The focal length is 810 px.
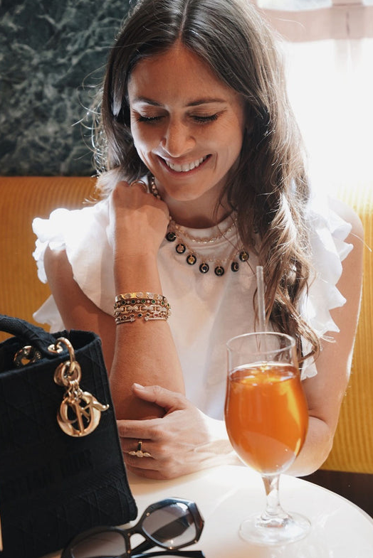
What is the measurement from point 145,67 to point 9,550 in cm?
91

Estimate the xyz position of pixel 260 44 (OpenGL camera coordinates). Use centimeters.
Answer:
(14, 44, -154)

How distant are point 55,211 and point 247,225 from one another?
46 cm

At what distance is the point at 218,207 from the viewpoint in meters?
1.66

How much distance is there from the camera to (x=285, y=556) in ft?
2.89

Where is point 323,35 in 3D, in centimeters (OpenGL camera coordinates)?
(36, 64, -218)

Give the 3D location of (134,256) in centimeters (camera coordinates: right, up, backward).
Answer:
(-10, 4, -151)

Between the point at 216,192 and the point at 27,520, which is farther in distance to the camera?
the point at 216,192

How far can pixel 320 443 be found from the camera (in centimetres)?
139

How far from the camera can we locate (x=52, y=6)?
224 centimetres

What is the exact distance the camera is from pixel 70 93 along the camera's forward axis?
7.48 feet

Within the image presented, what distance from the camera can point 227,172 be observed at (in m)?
1.63

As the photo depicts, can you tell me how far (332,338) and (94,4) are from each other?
1.20 m

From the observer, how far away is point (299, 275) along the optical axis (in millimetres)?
1552

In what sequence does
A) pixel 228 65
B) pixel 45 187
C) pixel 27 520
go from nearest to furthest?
1. pixel 27 520
2. pixel 228 65
3. pixel 45 187

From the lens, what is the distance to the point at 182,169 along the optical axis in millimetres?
1502

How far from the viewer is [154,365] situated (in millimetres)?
1395

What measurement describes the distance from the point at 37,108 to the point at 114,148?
69 centimetres

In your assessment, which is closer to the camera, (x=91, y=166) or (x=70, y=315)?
(x=70, y=315)

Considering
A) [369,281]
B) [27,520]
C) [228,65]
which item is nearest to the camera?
[27,520]

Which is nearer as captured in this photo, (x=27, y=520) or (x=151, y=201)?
(x=27, y=520)

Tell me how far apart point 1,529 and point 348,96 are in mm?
1684

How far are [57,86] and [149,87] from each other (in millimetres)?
896
